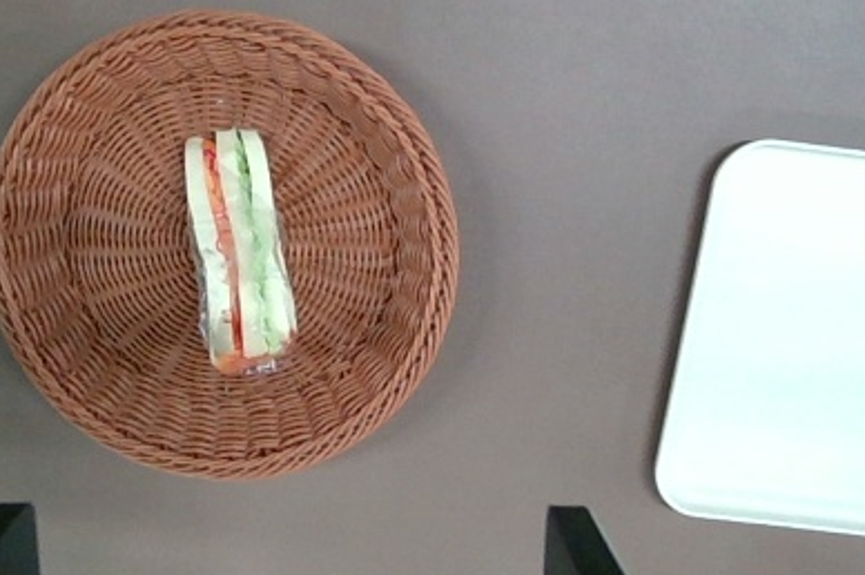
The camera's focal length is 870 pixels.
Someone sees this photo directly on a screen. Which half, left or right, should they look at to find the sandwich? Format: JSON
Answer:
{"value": "left"}
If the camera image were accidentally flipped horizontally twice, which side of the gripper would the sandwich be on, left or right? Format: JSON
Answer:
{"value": "left"}
